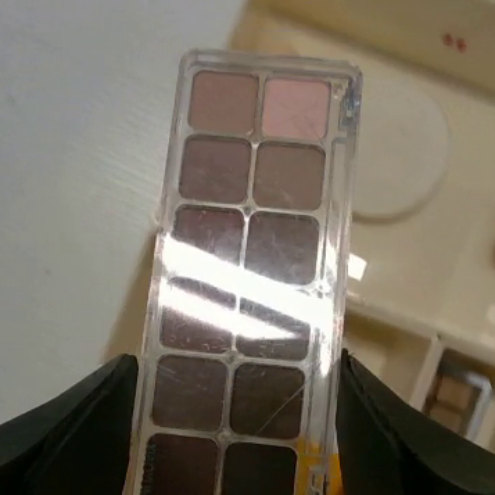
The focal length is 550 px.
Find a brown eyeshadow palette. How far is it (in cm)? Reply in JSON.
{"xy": [236, 398], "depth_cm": 13.6}
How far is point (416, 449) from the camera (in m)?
0.083
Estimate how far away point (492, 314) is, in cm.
32.8
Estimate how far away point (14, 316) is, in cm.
33.0
